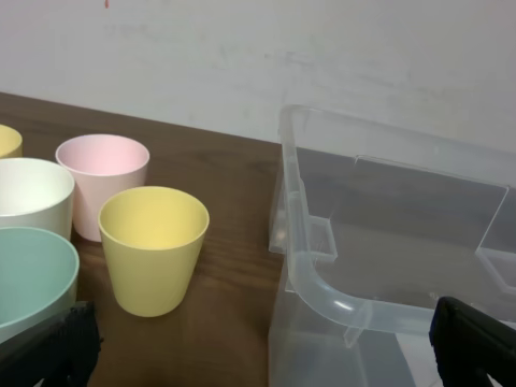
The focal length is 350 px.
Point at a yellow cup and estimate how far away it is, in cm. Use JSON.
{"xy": [154, 219], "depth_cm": 29.3}
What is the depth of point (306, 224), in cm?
19.5
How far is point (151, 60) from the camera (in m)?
0.55
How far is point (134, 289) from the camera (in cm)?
25.3
